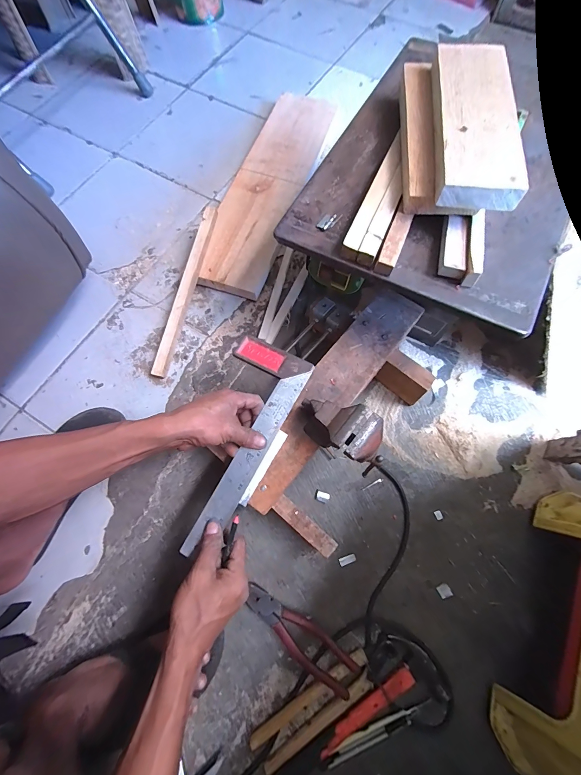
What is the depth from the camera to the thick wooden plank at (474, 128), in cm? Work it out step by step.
Opposite edges: (479, 43), (485, 210)
Actual size across the view: about 20.2 cm
Size in the image = sqrt((485 - 479)^2 + (210 - 43)^2) = 167 px
Focal length: about 310 px
Distance from the camera = focal length * actual size / size in the image = 310 * 20.2 / 167 = 37.5 cm
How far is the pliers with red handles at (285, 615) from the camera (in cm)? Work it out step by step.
Opposite edges: (248, 596), (349, 695)
Actual size across the view: about 20.2 cm
Size in the image = sqrt((349 - 248)^2 + (695 - 596)^2) = 141 px
Distance from the camera = focal length * actual size / size in the image = 310 * 20.2 / 141 = 44.4 cm
